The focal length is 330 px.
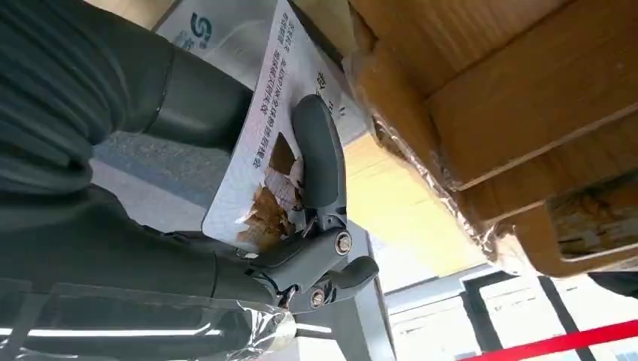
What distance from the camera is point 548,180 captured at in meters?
0.12

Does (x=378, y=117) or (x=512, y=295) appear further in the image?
(x=512, y=295)

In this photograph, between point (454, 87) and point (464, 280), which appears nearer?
point (454, 87)

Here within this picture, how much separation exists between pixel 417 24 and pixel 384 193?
214mm

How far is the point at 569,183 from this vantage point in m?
0.12

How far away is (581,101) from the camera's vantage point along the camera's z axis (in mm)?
107

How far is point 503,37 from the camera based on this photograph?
13.3 cm

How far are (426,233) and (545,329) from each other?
3117mm

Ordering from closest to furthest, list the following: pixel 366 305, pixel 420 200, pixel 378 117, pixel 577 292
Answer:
pixel 378 117 → pixel 420 200 → pixel 366 305 → pixel 577 292

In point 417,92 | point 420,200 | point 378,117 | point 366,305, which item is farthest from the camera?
point 366,305

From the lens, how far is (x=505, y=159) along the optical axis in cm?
11.6

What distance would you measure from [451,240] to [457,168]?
1.211ft

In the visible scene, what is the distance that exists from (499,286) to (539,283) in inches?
12.82

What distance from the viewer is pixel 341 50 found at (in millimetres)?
175

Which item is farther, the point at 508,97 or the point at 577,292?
the point at 577,292

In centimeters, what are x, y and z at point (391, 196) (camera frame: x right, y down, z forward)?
(7.4, 1.4, 33.8)

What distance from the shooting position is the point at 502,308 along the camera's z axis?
3.01m

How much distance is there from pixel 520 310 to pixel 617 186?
345.4 cm

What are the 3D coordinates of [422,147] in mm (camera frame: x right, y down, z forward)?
(39, -13, 124)

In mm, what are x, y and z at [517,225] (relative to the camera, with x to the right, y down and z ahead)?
(93, 20, 152)

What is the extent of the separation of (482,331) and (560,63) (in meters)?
3.46

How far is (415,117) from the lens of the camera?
0.431 ft

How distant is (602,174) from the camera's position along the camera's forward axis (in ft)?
0.37
